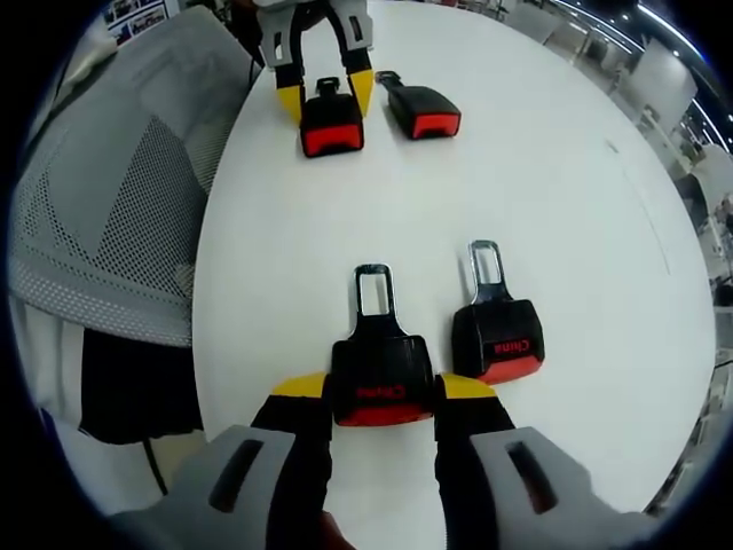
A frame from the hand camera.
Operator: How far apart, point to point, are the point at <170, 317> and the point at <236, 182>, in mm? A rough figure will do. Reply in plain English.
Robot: They're about 127 millimetres apart.
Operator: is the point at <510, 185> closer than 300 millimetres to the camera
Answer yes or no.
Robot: Yes.
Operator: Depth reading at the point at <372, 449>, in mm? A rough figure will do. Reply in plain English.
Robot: It's about 115 millimetres away.
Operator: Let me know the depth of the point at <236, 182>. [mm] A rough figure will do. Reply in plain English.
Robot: Looks like 180 millimetres.
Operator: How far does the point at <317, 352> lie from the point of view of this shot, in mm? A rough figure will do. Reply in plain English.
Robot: Approximately 135 millimetres.
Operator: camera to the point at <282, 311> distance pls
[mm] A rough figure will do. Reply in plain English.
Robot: It's about 143 millimetres away.
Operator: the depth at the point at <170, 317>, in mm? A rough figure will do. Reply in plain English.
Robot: Roughly 127 millimetres from the viewpoint.
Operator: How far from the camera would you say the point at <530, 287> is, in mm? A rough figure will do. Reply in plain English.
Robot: Depth: 153 millimetres.
